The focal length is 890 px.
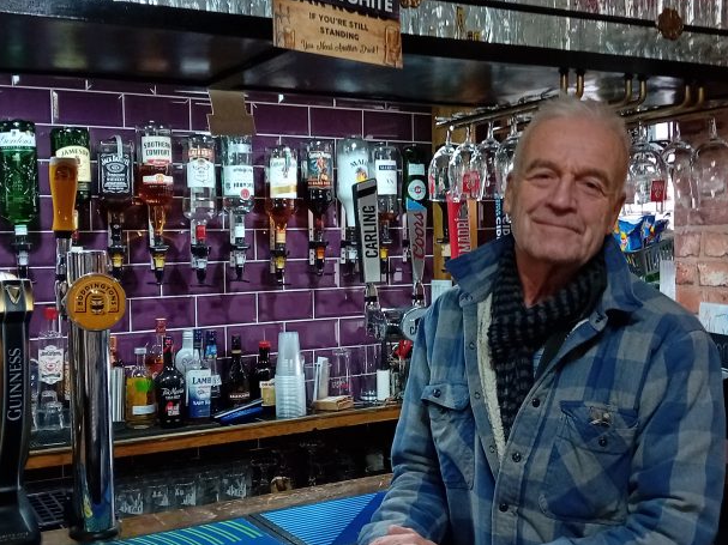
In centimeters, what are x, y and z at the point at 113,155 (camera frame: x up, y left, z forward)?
(48, 102, 366)

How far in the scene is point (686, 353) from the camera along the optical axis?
139 cm

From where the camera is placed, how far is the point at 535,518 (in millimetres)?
1429

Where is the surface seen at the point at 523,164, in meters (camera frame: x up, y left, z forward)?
(0.19, -0.28, 1.56)

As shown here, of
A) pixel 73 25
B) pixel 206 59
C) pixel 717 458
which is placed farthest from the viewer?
pixel 206 59

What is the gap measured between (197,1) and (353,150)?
235cm

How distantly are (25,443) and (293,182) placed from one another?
2528mm

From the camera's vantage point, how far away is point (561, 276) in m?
1.57

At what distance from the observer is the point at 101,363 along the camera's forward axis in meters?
1.72

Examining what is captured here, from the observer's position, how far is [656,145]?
2.48m

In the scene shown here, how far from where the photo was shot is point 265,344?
3.97 metres

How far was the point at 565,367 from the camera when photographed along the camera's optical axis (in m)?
1.45

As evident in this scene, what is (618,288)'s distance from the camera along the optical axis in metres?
1.46

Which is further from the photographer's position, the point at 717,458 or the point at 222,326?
the point at 222,326

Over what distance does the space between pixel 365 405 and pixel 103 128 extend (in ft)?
5.42

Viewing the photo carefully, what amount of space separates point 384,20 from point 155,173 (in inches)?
84.9

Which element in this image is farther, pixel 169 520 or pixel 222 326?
pixel 222 326

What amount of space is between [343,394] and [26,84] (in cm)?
193

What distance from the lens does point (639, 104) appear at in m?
2.35

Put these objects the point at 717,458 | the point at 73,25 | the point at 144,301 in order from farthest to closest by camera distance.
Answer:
the point at 144,301
the point at 73,25
the point at 717,458

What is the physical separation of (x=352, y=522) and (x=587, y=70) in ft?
3.93

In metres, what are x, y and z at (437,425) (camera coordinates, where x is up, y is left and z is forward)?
(-0.27, -0.13, 1.57)

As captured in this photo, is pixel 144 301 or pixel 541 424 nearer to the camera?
pixel 541 424
